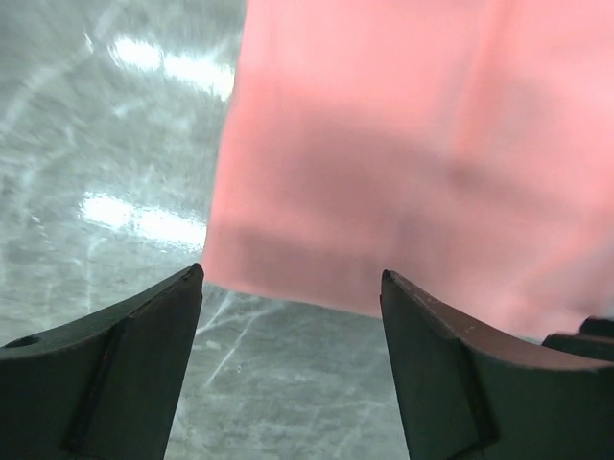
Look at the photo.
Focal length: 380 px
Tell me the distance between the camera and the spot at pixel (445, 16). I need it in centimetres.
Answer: 18.0
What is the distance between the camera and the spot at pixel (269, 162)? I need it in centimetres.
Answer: 18.7
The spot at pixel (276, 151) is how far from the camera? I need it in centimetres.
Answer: 18.6
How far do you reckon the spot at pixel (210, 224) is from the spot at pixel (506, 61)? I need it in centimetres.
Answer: 16.7
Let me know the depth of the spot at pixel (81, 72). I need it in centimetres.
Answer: 18.5
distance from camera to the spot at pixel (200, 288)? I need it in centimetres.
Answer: 14.8
